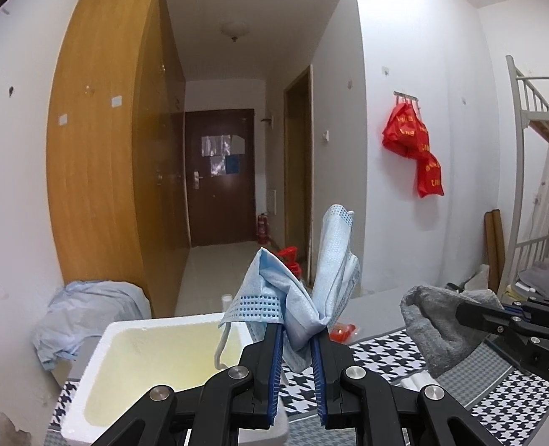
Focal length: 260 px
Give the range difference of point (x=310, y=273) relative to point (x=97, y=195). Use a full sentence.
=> Subtracting the depth of point (x=97, y=195) from that of point (x=310, y=273) gives 1.1 meters.
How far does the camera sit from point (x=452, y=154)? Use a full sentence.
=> From the lens, point (x=452, y=154) is about 1.5 meters away.
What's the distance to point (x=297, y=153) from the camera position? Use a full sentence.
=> Point (x=297, y=153) lies at roughly 2.8 meters from the camera.
